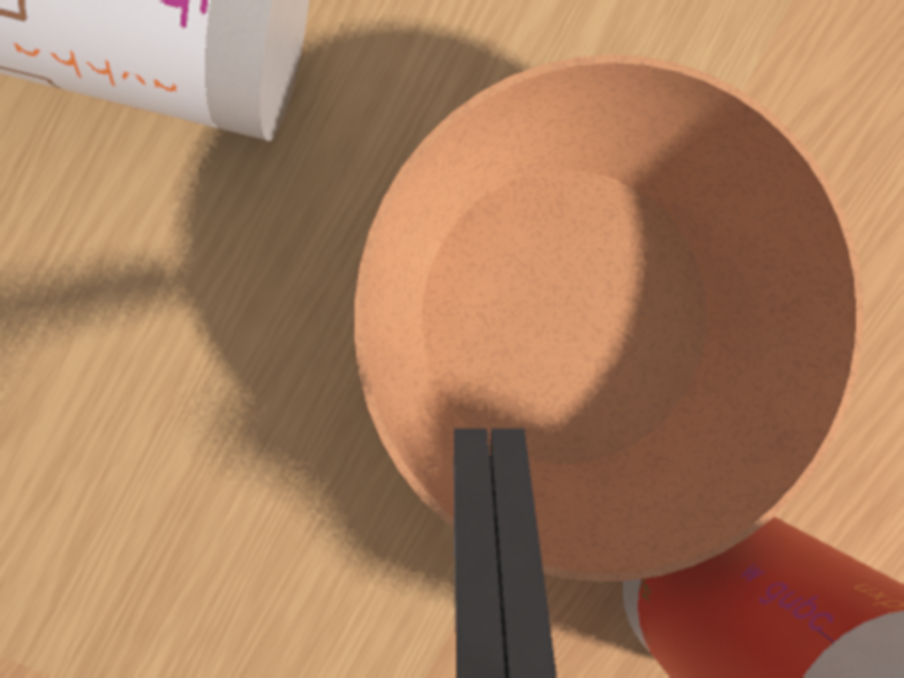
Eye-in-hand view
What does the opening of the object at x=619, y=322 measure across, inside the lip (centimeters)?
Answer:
around 14.3 centimeters
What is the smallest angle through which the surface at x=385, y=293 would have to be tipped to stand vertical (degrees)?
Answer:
around 22°
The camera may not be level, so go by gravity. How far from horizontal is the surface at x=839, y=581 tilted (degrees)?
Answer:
around 90°
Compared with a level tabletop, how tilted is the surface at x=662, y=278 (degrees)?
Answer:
around 0°
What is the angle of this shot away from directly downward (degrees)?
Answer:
around 7°
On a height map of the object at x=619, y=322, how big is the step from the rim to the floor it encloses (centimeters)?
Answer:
around 5.3 centimeters
